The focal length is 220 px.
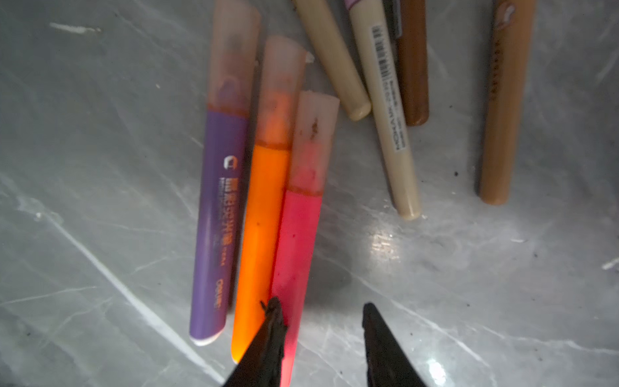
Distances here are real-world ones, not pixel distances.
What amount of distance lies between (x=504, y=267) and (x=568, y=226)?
3.4 centimetres

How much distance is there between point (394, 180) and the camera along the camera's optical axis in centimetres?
9.0

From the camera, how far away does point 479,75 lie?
0.285ft

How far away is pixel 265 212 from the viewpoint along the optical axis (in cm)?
9.1

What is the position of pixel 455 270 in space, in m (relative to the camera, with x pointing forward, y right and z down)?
(0.108, 0.072, 0.036)

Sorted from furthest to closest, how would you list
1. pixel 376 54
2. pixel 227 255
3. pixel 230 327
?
1. pixel 230 327
2. pixel 227 255
3. pixel 376 54

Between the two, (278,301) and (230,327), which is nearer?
(278,301)

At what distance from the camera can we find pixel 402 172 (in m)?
0.09

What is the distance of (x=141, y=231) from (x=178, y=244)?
0.02 metres

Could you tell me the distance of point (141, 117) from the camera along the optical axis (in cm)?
9.6

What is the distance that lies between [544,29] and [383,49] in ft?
0.23

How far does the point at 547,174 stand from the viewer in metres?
0.10

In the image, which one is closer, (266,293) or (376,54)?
(376,54)

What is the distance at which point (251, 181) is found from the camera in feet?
0.29

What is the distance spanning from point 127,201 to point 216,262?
49 mm

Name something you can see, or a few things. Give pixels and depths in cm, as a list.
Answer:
- translucent pen cap (283, 89): 8.3 cm

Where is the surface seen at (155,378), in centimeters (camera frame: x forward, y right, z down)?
(12.8, -8.3, 9.3)

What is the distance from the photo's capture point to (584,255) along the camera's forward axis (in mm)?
104
